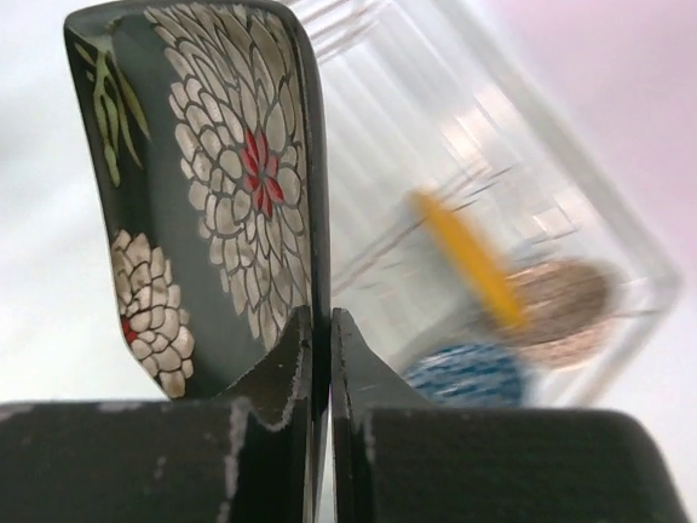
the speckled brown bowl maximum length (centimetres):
10
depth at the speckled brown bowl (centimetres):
42
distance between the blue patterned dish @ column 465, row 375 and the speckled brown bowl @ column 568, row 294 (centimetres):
12
